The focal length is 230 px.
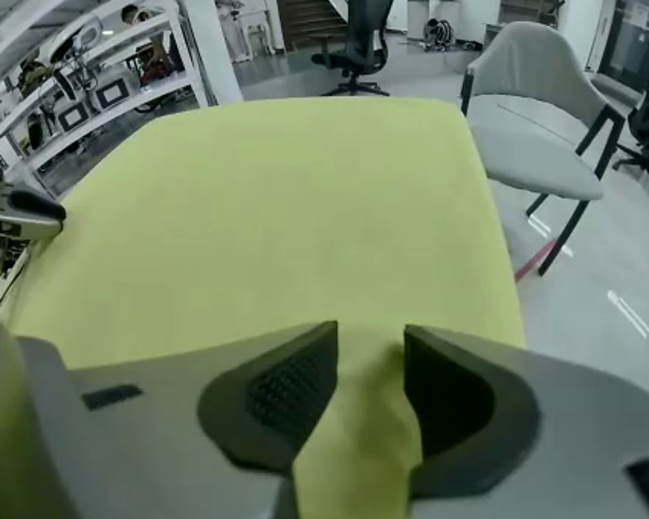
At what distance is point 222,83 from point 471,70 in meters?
1.892

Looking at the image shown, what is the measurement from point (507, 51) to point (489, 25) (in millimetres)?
2856

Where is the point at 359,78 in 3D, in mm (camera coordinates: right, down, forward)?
(300, -1881, 1927)

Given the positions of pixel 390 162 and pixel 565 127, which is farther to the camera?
pixel 565 127

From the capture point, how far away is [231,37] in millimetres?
2602

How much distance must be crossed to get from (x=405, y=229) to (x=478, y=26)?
4128mm

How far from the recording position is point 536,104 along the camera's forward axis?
4.562 feet

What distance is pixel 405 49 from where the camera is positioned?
6.623 ft

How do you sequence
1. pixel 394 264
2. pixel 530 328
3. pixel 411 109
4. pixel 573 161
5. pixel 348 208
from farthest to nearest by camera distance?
pixel 530 328, pixel 573 161, pixel 411 109, pixel 348 208, pixel 394 264

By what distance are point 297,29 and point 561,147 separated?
4.324 meters

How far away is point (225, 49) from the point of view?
129.7 cm

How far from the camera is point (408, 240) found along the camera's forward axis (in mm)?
126

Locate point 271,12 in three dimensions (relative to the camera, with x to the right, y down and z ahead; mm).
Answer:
(-993, -3473, 2222)

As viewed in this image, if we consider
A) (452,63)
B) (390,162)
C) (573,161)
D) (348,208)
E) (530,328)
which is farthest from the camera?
(452,63)

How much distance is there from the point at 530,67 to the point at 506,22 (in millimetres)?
3020

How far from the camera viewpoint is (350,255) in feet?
0.432

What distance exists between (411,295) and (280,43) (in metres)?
4.172

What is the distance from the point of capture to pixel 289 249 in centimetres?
14.1

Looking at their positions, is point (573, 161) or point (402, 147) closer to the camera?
point (402, 147)

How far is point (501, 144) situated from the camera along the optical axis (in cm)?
49.0

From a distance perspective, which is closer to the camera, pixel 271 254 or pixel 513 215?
pixel 271 254

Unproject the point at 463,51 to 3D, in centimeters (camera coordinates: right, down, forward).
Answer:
(172.2, -269.4, 186.6)

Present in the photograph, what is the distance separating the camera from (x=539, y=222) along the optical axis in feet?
2.566
